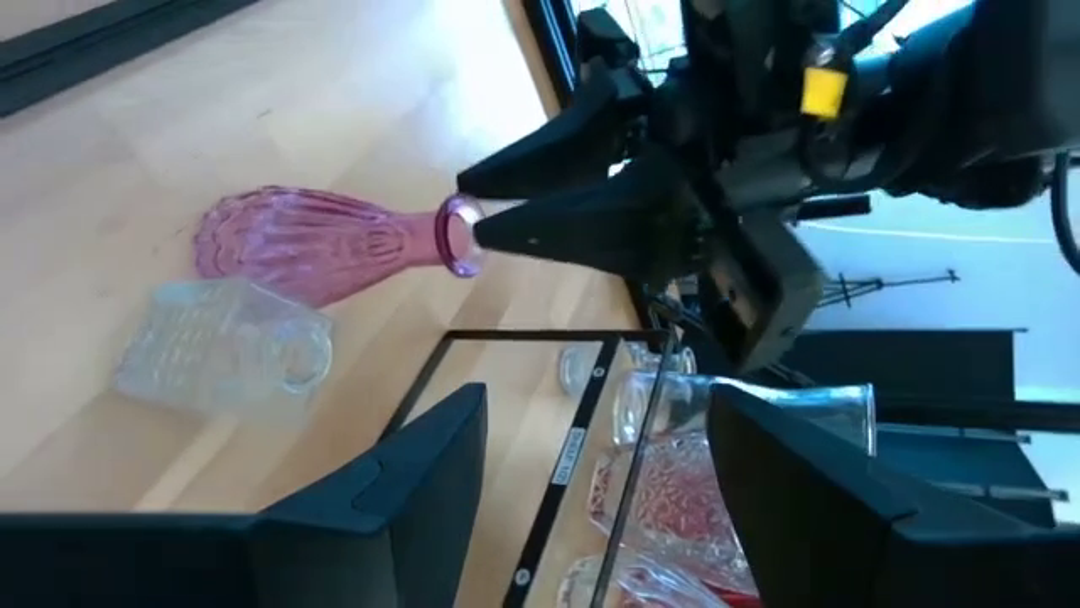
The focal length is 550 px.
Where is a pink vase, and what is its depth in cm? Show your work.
Location: (316, 244)
Endpoints: (335, 300), (341, 196)
Apparent size = √((341 - 335)² + (300 - 196)²) = 104 px
Physical size ≈ 4.9 cm
Distance = focal length · physical size / apparent size = 550 · 4.9 / 104 = 25.9 cm
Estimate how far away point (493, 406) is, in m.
0.481
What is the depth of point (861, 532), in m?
0.062
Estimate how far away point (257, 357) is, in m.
0.213
